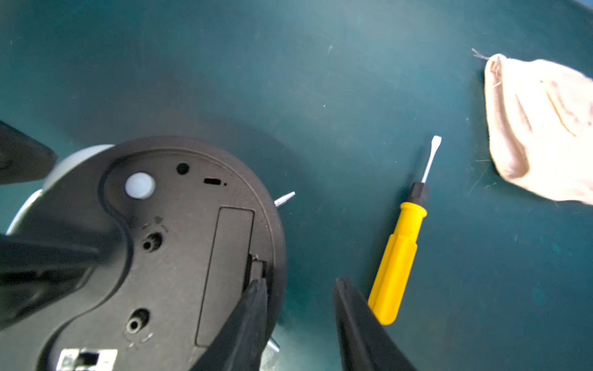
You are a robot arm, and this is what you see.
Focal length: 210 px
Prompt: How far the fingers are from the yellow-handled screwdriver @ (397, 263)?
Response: 3.7 in.

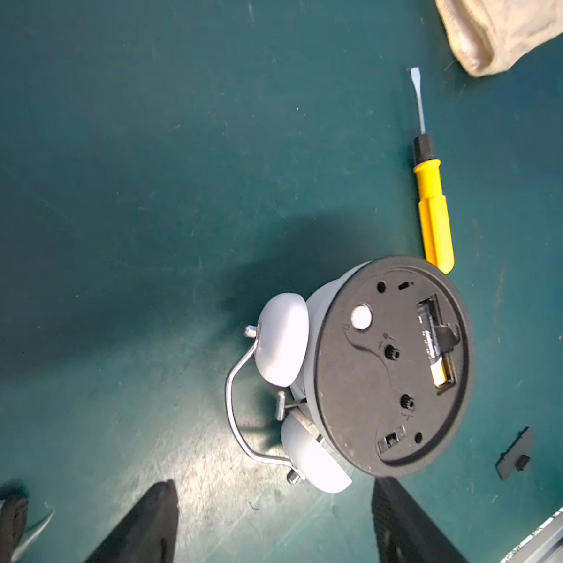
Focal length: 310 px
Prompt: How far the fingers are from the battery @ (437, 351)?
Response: 5.1 in.

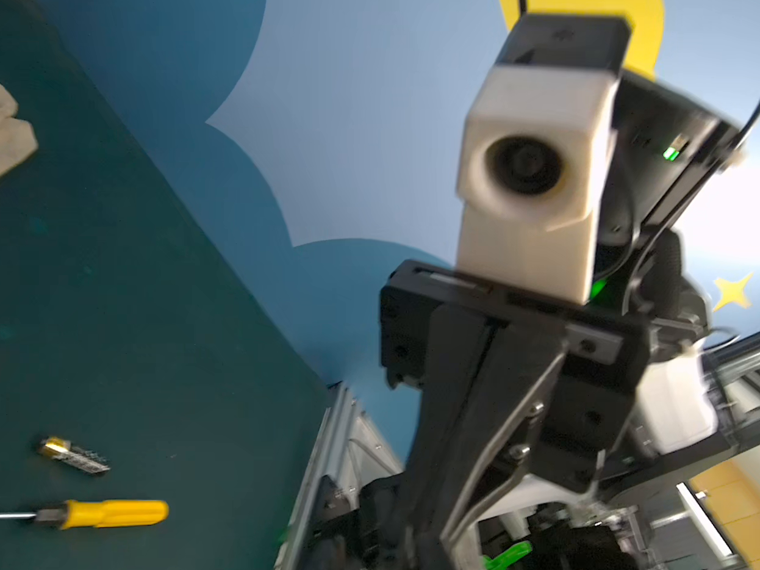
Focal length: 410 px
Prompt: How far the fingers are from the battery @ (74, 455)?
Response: 12.8 in.

